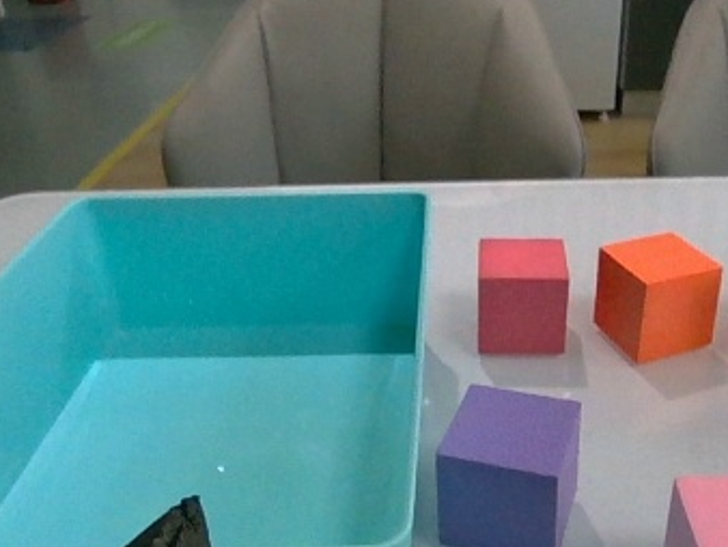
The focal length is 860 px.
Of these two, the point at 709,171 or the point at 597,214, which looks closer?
the point at 597,214

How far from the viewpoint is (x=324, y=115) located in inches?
40.66

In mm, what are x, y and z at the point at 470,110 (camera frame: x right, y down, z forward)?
(126, -189, 1004)

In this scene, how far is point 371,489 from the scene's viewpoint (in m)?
0.47

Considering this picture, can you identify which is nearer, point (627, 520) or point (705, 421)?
point (627, 520)

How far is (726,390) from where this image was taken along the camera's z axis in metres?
0.52

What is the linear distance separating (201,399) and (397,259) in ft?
0.51

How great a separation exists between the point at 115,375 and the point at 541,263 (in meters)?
0.29

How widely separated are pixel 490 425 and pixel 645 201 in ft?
1.49

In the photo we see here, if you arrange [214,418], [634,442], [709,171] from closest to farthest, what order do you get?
[634,442]
[214,418]
[709,171]

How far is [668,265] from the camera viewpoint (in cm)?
53.9

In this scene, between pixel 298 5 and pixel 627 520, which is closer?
pixel 627 520

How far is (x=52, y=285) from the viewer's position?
0.55 metres

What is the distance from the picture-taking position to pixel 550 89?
950mm

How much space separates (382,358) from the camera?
1.897 feet

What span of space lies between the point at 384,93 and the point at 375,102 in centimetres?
1.4

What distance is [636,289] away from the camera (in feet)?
1.75

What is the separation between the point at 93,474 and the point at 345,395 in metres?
0.15

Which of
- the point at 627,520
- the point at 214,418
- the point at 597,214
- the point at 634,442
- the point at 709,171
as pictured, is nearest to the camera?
the point at 627,520

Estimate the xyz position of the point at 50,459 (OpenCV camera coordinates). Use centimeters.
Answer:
(-17.9, 10.8, 51.1)

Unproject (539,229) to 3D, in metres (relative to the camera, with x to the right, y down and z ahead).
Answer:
(0.155, -0.039, 0.750)

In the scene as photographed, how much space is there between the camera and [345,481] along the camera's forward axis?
0.48 metres

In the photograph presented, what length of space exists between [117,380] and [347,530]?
0.21 metres
